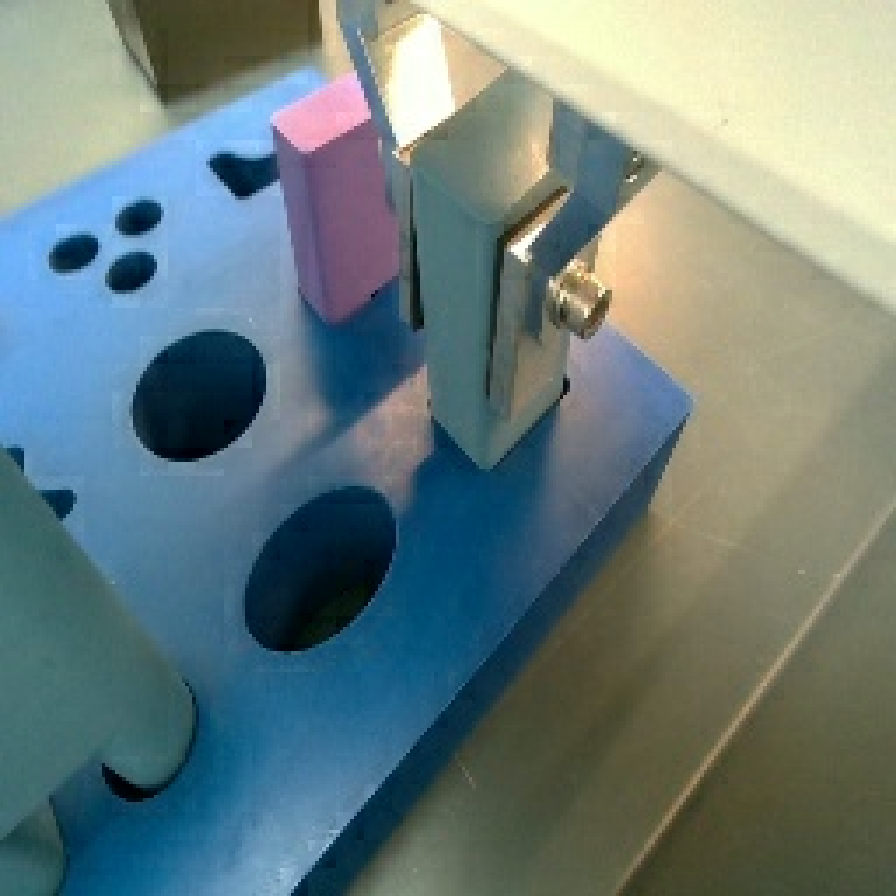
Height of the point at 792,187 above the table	15 centimeters
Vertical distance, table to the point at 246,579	5 centimeters
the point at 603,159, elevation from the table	13 centimeters
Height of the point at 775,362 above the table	0 centimeters
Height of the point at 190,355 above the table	4 centimeters
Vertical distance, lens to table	19 centimeters
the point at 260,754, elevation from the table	5 centimeters
